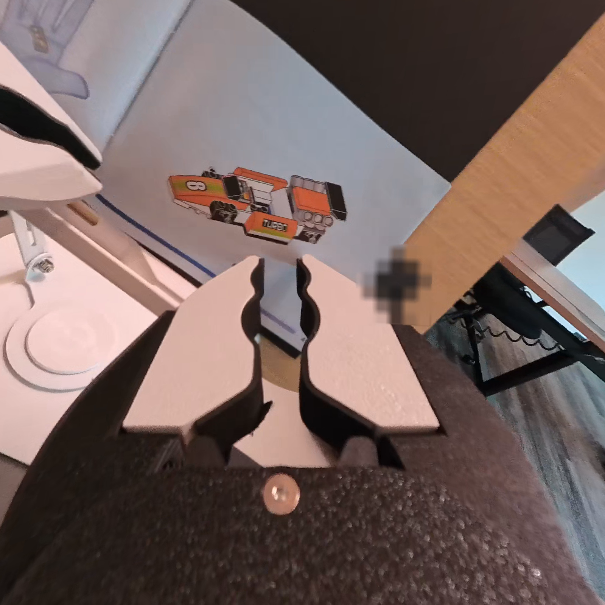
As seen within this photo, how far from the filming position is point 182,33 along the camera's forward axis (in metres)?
0.111

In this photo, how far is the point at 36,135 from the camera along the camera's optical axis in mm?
97

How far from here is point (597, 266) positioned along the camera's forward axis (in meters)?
3.945

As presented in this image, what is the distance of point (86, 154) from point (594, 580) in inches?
101.22

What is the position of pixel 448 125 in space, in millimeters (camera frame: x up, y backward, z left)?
(71, -120, -57)

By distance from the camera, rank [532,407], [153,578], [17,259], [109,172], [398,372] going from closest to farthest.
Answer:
[153,578]
[398,372]
[109,172]
[17,259]
[532,407]

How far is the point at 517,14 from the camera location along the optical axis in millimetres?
109

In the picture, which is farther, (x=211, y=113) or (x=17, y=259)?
(x=17, y=259)

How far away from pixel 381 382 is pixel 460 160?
10.1cm

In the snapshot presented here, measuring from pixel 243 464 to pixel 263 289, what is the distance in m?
0.235

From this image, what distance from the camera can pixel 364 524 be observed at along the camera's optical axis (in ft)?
0.163

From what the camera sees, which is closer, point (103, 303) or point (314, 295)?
point (314, 295)

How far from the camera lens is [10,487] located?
0.632ft

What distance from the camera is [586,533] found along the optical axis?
6.221ft

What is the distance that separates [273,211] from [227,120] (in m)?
0.042

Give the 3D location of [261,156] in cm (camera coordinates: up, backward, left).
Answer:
(6.2, -12.4, 1.8)

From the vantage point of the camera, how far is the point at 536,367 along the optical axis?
1.950 m
